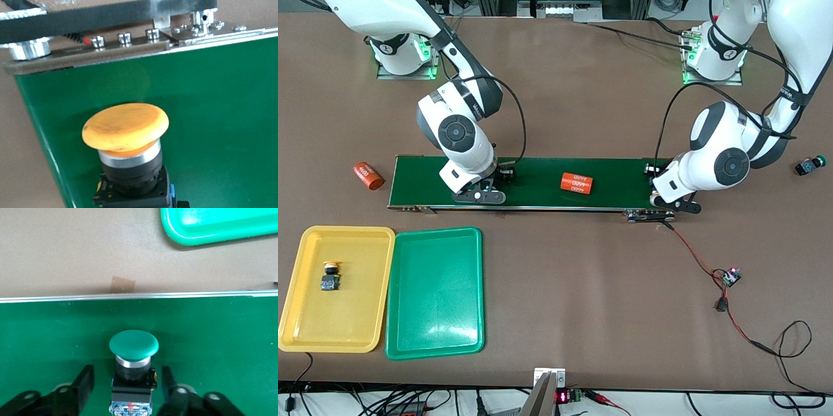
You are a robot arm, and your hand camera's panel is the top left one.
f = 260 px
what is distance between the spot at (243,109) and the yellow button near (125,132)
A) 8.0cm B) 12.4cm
A
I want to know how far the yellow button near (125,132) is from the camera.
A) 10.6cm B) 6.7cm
A
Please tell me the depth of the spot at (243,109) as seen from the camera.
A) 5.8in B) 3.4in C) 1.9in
A
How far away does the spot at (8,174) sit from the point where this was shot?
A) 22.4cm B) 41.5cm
A
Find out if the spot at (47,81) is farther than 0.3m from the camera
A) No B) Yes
A
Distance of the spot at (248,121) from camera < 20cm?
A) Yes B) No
A
